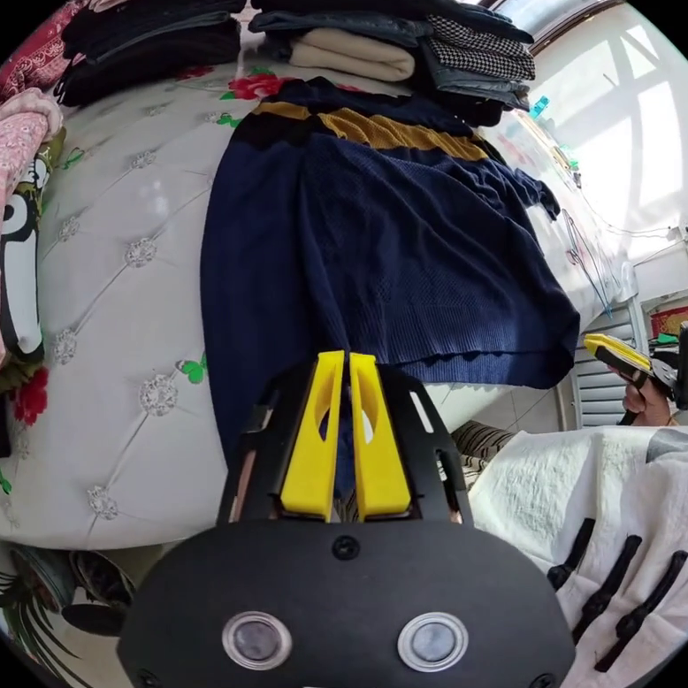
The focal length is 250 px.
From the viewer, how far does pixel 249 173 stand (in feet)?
0.893

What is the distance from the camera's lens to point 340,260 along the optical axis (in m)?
0.286

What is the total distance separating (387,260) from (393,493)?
0.288 m

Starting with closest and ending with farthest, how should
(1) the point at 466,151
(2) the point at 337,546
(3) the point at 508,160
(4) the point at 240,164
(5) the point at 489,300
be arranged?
(2) the point at 337,546 < (4) the point at 240,164 < (5) the point at 489,300 < (1) the point at 466,151 < (3) the point at 508,160

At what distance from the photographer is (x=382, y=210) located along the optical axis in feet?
1.037

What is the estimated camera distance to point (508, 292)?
1.254 ft

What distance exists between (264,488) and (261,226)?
0.282 metres

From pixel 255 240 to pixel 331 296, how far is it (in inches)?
4.36

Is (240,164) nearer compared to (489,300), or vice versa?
(240,164)

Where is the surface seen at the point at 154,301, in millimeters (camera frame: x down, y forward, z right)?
(-47, 222, -204)

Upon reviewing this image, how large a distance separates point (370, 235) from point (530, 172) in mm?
1017

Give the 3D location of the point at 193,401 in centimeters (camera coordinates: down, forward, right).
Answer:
(5.4, 21.4, -14.8)

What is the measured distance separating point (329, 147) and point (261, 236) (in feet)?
0.577

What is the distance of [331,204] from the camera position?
0.294m

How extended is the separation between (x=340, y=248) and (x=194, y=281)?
6.82 inches

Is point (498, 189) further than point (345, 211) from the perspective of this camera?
Yes

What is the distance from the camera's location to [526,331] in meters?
0.375

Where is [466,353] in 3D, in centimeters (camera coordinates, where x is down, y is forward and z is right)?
(1.2, 31.8, 16.9)

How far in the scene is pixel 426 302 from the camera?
1.029 feet

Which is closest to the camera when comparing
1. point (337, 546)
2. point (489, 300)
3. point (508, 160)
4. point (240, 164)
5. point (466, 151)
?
point (337, 546)

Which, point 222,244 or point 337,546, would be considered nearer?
point 337,546

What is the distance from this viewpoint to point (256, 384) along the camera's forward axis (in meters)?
0.232

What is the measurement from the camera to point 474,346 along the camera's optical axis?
0.321 metres
